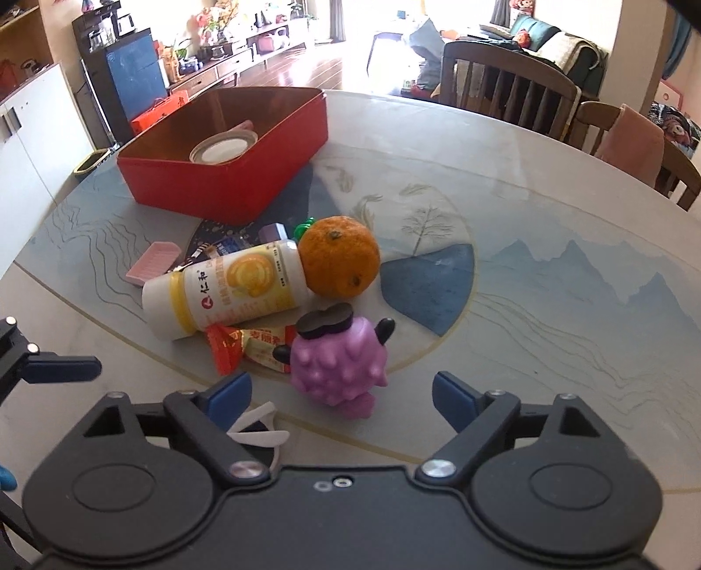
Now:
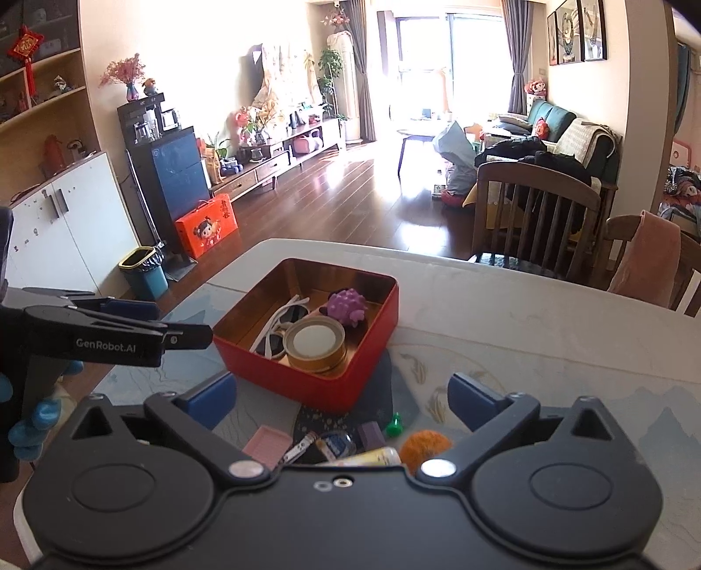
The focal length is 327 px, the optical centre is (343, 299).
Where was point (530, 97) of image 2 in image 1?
[515, 11]
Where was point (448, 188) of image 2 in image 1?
[418, 83]
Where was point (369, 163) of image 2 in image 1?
[337, 60]
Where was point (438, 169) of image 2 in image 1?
[409, 64]
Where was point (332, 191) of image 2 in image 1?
[296, 84]
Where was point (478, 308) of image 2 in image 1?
[423, 134]
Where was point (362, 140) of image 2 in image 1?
[332, 40]
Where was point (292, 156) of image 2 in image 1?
[256, 53]
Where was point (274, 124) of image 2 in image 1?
[237, 23]
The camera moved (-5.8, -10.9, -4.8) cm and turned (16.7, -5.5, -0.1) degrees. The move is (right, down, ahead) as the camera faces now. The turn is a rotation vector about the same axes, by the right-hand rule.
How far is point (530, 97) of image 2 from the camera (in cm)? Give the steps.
Match in image 1: (515, 11)
Lens distortion: too large to triangulate
Depth ~ 316.6 cm
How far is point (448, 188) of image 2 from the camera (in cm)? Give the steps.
Match in image 1: (418, 83)
Lens distortion: too large to triangulate
Depth ~ 232.7 cm
